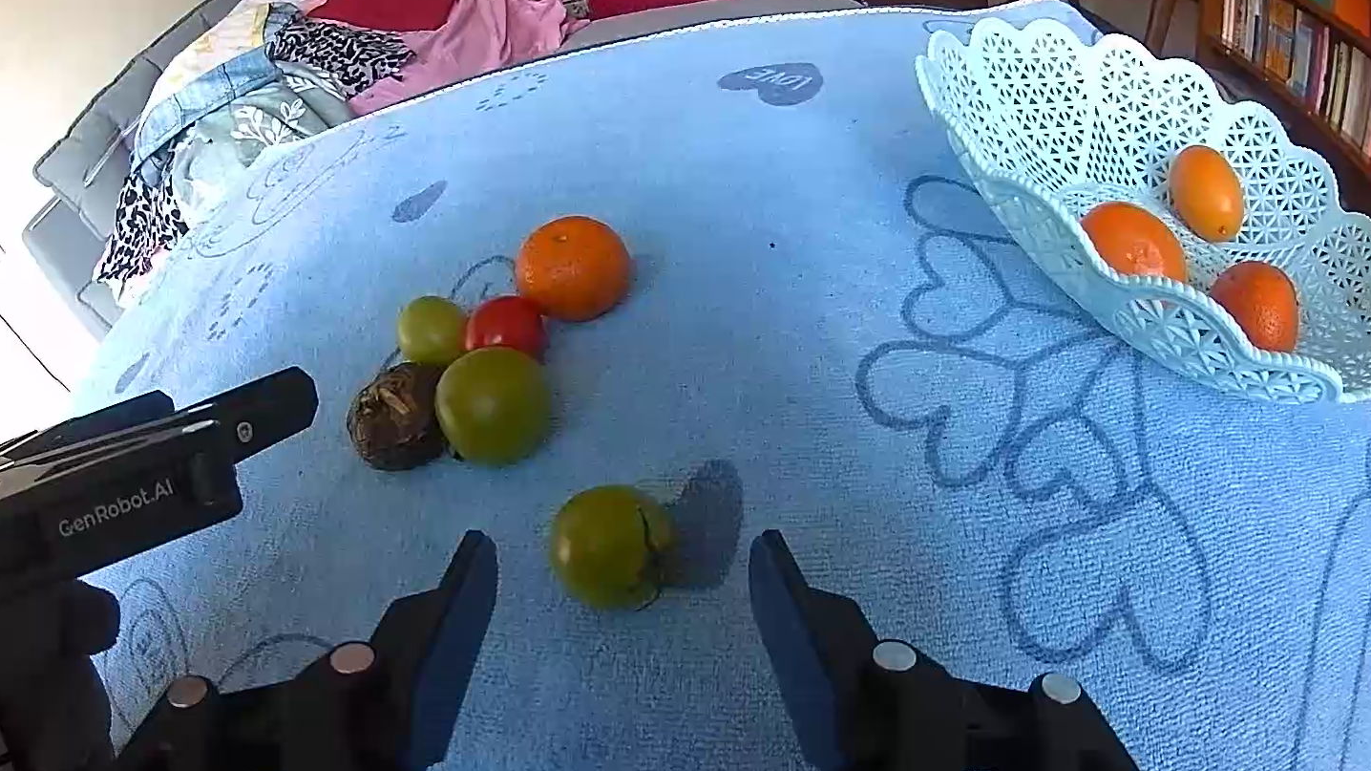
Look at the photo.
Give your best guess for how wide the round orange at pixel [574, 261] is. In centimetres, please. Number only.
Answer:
3.9
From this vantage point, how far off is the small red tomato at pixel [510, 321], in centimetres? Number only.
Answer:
18.8
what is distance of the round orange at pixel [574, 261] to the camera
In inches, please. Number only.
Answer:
7.5
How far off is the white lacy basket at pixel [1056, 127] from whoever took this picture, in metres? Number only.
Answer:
0.182
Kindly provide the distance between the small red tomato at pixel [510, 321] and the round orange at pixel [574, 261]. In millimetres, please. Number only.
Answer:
29
